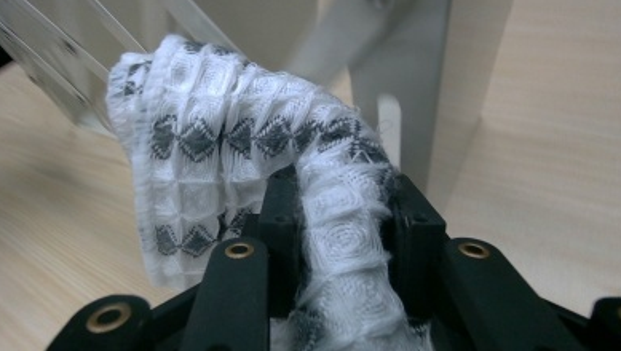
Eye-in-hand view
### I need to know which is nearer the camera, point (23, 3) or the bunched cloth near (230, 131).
For point (23, 3) versus the bunched cloth near (230, 131), closer to the camera is the bunched cloth near (230, 131).

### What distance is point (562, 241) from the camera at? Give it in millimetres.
From where the picture was taken, point (562, 241) is about 180 millimetres away.

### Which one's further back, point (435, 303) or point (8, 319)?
For point (435, 303) versus point (8, 319), the deeper object is point (8, 319).

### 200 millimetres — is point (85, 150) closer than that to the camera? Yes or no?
no

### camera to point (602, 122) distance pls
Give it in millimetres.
The camera's distance to point (602, 122) comes out to 225 millimetres.

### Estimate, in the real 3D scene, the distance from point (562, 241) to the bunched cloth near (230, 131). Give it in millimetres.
The distance separating point (562, 241) and the bunched cloth near (230, 131) is roughly 179 millimetres.

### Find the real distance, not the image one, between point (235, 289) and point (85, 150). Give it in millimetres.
Point (85, 150) lies at a distance from point (235, 289) of about 312 millimetres.

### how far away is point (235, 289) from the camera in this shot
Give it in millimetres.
Point (235, 289) appears at a camera distance of 60 millimetres.

